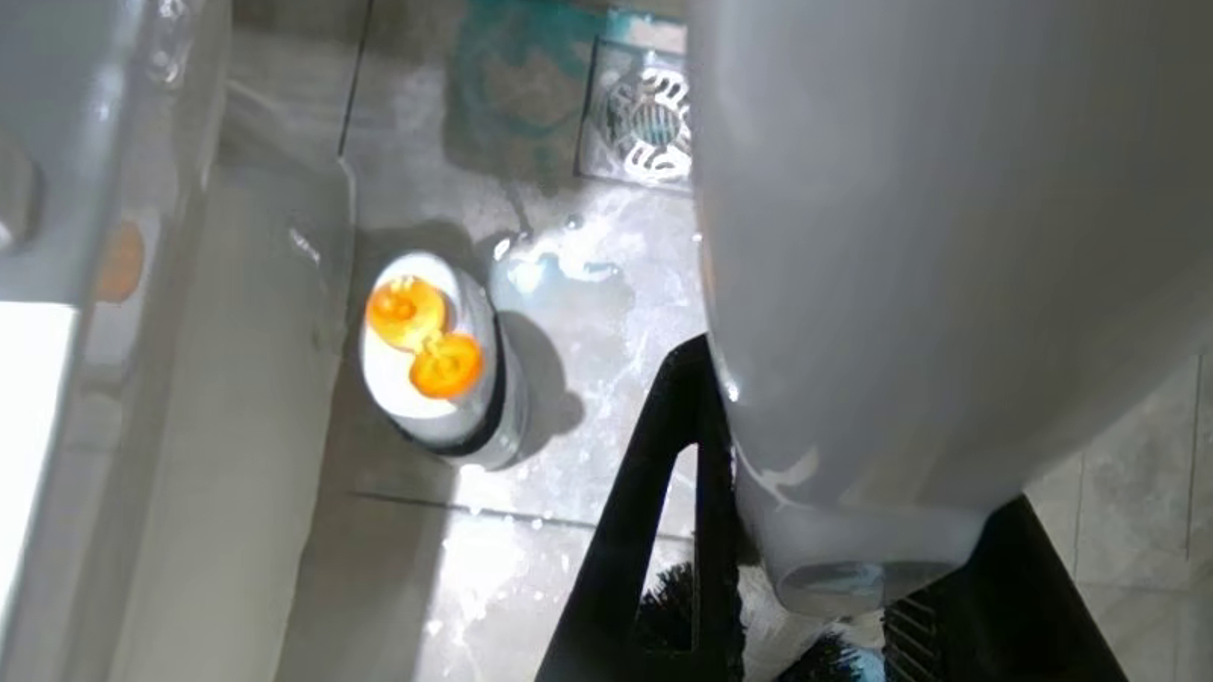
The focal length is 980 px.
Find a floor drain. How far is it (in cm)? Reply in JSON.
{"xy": [640, 120], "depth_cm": 69.4}
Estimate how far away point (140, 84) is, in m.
0.250
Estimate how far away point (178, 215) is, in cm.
28.0
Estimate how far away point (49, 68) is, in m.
0.238
